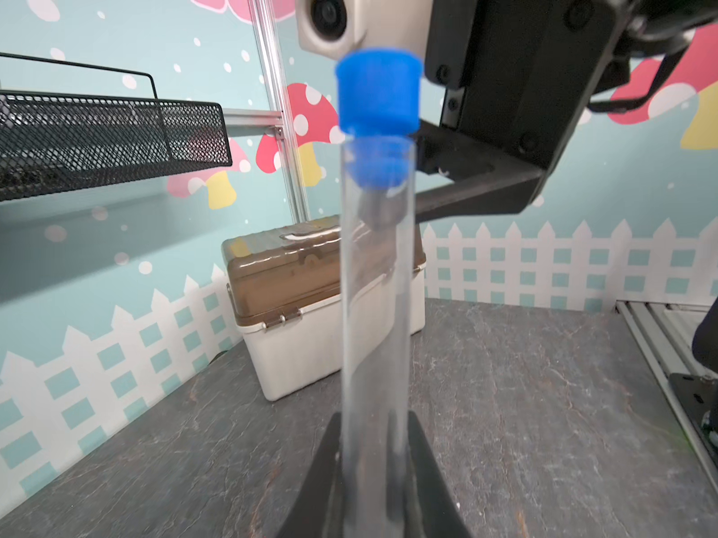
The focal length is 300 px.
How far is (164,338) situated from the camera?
573 millimetres

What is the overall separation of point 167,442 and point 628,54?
57.7cm

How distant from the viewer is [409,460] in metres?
0.076

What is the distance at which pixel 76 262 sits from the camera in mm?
460

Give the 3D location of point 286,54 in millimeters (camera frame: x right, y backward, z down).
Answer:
(-173, -731, -492)

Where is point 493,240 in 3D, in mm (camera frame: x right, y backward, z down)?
(296, -645, -59)

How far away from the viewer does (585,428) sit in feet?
1.140

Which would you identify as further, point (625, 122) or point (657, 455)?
point (625, 122)

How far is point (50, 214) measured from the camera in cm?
43.2

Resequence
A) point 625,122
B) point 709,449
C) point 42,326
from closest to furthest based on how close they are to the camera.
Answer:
point 709,449
point 42,326
point 625,122

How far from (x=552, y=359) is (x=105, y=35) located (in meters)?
0.832

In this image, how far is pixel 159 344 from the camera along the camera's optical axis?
56.4 cm

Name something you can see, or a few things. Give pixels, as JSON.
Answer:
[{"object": "clear test tube", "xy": [376, 303]}, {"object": "blue stopper", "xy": [378, 93]}]

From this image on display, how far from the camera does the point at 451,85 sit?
130 mm

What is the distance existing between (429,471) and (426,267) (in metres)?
0.688

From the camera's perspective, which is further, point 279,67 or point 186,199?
point 279,67

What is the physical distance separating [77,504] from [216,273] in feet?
1.242

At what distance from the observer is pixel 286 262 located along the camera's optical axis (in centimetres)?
43.4
